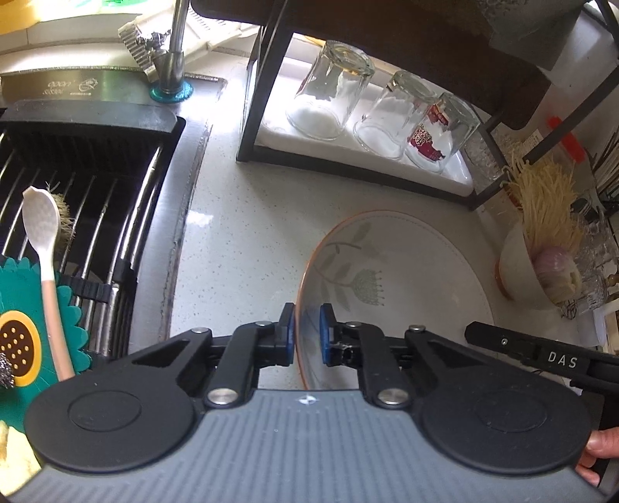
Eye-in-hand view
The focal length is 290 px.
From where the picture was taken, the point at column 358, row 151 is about 25 centimetres away.
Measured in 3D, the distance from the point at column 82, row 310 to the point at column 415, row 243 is 29 centimetres.
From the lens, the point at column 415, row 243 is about 22 centimetres away.
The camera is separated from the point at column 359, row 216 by 20 centimetres.
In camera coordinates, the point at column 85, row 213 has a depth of 22 centimetres.
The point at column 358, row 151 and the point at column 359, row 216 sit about 9 centimetres from each other.
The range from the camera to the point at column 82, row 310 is 20 centimetres.
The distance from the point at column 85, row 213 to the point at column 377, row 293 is 28 centimetres.
